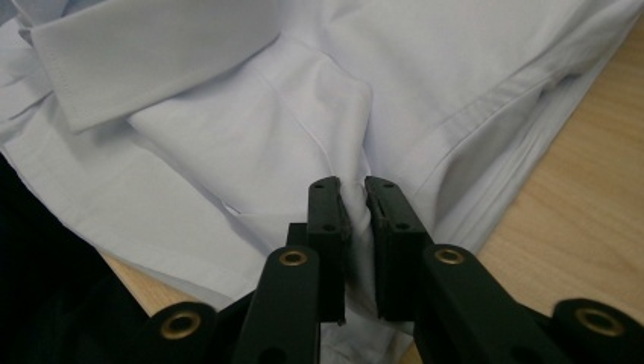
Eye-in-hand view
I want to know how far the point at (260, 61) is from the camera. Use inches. 6.7 inches
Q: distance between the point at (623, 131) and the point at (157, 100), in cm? 19.8 centimetres
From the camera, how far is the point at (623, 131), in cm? 13.4 centimetres
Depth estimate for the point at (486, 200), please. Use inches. 4.0 inches
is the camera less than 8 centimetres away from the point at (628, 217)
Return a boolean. false
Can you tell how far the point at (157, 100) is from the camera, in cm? 14.7 centimetres
